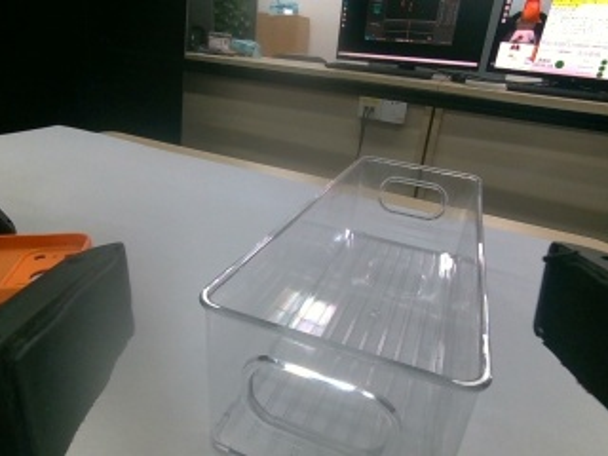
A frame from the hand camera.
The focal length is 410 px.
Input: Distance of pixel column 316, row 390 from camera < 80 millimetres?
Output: nope
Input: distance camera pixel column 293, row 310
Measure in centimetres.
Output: 26.9 centimetres
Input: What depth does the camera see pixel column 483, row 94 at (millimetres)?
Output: 1308 millimetres
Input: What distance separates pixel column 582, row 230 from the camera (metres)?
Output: 1.414 metres
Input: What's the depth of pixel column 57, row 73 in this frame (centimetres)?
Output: 140.7 centimetres
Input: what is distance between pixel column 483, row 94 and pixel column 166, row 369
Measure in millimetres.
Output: 1361 millimetres
